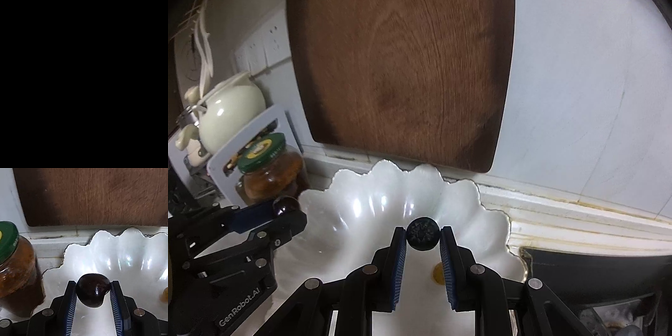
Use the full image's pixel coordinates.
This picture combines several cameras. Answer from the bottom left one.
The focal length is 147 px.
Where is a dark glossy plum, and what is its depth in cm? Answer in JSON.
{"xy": [92, 292], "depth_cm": 10.8}
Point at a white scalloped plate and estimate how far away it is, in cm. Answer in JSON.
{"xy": [142, 252], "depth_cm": 27.4}
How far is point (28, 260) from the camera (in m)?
0.172
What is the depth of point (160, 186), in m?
0.187
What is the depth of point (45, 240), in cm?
29.6
